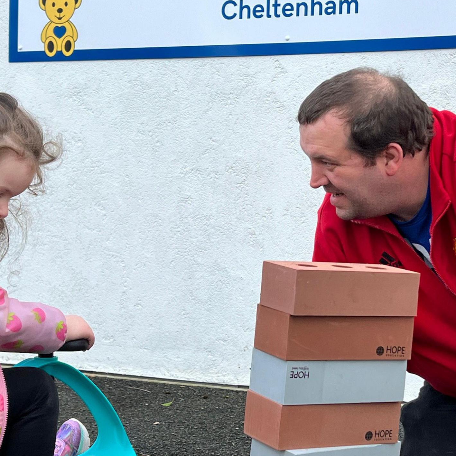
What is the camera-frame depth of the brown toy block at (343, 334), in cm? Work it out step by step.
Edges: (254, 328), (412, 343)
Real size across the view ≈ 25.0 cm
Size in pixels = sqrt((412 - 254)^2 + (343 - 328)^2) = 159 px
Focal length ≈ 920 px
Depth = focal length * real size / size in pixels = 920 * 25.0 / 159 = 144.7 cm
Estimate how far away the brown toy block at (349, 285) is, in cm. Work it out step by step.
Edges: (261, 287), (418, 292)
Real size across the view ≈ 24.7 cm
Size in pixels = sqrt((418 - 261)^2 + (292 - 287)^2) = 157 px
Depth = focal length * real size / size in pixels = 920 * 24.7 / 157 = 144.7 cm
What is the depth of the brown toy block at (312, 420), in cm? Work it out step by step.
Edges: (244, 418), (397, 431)
Real size across the view ≈ 24.4 cm
Size in pixels = sqrt((397 - 244)^2 + (431 - 418)^2) = 154 px
Depth = focal length * real size / size in pixels = 920 * 24.4 / 154 = 145.8 cm
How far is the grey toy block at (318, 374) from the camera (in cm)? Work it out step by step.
Edges: (250, 375), (403, 386)
Real size across the view ≈ 24.5 cm
Size in pixels = sqrt((403 - 250)^2 + (386 - 375)^2) = 153 px
Depth = focal length * real size / size in pixels = 920 * 24.5 / 153 = 147.3 cm
